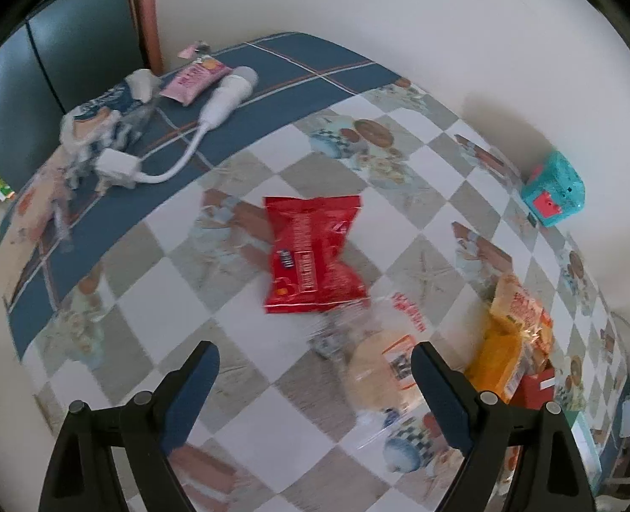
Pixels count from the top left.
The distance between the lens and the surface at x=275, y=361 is 17 cm.
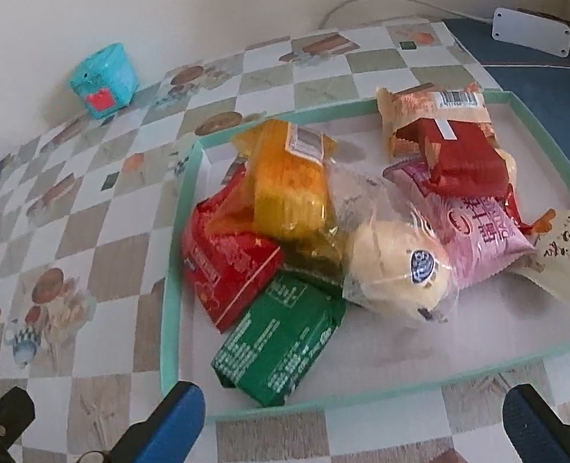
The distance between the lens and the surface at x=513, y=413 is 8 cm.
